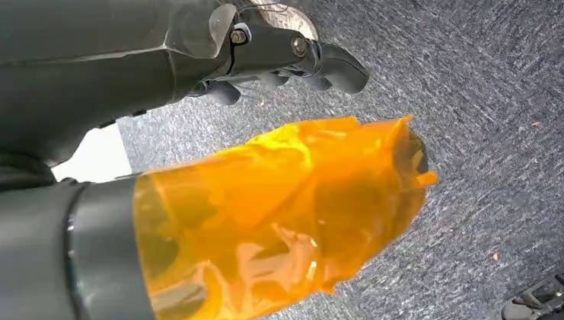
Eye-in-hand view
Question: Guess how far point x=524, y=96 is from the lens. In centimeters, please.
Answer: 47.1 cm.

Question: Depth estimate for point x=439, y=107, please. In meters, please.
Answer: 0.554 m.

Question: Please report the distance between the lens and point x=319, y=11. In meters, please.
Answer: 0.760 m.

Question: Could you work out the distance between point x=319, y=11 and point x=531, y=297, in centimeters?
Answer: 67.1 cm.

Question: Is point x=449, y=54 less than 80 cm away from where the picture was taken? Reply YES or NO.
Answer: YES.

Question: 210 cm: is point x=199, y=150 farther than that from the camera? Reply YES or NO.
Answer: NO.

